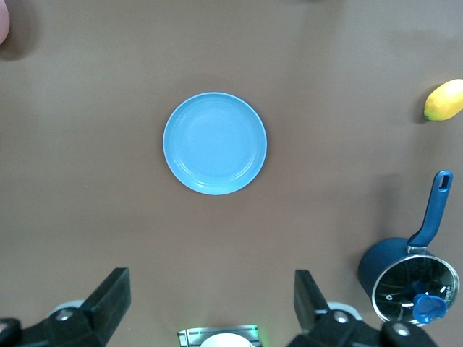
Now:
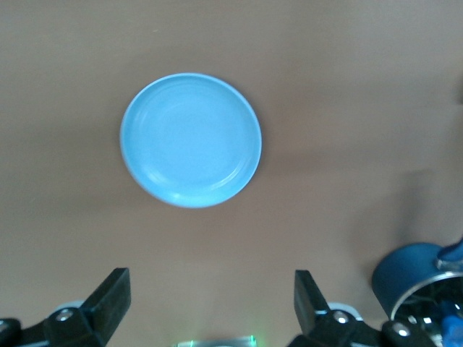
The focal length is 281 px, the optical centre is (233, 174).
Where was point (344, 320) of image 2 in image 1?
on the gripper
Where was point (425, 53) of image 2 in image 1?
[385, 86]
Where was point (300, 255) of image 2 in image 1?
[297, 244]
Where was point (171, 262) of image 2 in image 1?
[189, 245]
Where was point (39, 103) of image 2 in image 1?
[106, 110]
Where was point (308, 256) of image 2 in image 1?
[303, 246]
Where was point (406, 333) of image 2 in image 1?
on the gripper
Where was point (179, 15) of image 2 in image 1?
[212, 54]
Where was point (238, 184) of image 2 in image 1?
[248, 178]
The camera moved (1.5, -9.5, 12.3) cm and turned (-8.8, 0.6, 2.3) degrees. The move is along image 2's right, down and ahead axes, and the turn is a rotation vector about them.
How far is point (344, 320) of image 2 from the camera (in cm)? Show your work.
Match in image 1: it moves with the camera, so can't triangulate
Estimated depth: about 10.1 cm
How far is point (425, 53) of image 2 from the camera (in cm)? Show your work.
Match in image 1: (385, 86)
Lens distortion: small
Corrected for the turn = (385, 86) rotated by (8.8, -0.6, -2.3) degrees = (386, 30)
Parallax in x = 386 - 425 = -39 px
Pixels from centre = 386 - 233 = 153 px
Depth = (focal length * move right - pixels from centre * move ahead) / parallax = (281 * 1.5 - 153 * 12.3) / (-39) = (421.5 - 1881.9) / (-39) = -1460.4 / (-39) = 37.4 cm
